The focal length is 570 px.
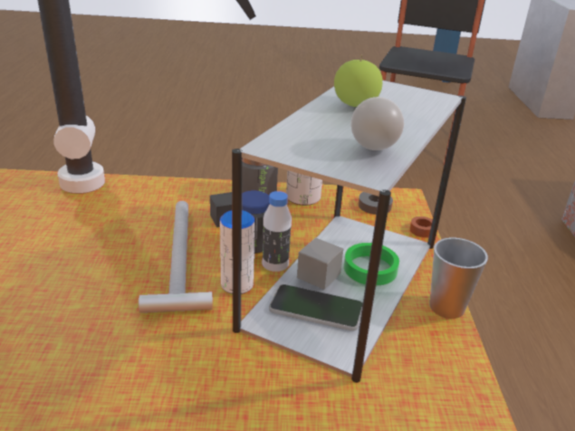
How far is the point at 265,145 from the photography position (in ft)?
2.40

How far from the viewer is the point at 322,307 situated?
0.90 m

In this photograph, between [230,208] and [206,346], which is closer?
[206,346]

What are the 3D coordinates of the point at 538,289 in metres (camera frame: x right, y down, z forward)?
(0.908, 0.267, 2.052)

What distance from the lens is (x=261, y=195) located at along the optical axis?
1021mm

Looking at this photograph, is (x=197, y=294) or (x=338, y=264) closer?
(x=197, y=294)

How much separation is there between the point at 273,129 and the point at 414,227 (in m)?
0.45

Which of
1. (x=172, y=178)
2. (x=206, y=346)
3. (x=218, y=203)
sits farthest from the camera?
(x=172, y=178)

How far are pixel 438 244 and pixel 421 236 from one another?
213mm

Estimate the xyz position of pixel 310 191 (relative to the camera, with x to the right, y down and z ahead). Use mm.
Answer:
(47, -49, 1176)

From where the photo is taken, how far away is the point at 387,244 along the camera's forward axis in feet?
3.52

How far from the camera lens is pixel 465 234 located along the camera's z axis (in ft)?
7.69

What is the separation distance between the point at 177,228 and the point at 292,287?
259 mm

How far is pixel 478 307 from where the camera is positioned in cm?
195.0

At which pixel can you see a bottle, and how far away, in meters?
[276,233], 0.955 meters

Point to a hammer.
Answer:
[177,275]

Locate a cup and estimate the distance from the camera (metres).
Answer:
(454,278), 0.860 metres

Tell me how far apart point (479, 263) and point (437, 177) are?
6.424 ft

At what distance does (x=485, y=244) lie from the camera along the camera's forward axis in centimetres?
228.6

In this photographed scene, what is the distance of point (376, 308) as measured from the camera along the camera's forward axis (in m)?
0.91
